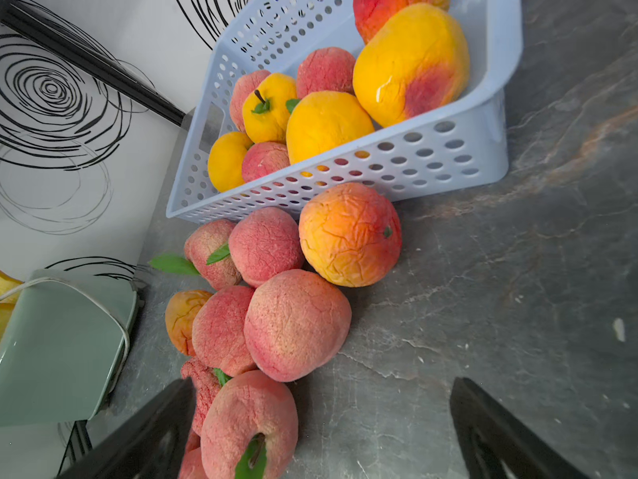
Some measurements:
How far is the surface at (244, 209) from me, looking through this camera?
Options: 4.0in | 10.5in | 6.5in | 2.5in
10.5in
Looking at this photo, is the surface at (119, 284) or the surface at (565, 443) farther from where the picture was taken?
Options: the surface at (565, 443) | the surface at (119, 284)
the surface at (119, 284)
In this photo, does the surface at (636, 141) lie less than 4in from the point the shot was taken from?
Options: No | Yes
No
